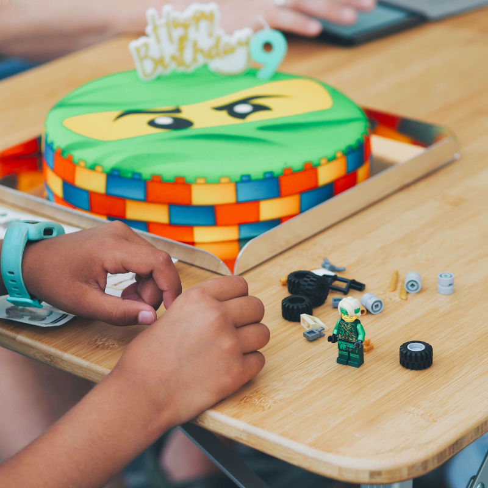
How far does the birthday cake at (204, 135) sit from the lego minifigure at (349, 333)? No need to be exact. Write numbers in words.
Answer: Twenty-two centimetres.
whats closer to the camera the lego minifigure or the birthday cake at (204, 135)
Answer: The lego minifigure.
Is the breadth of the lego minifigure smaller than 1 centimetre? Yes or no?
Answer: No.
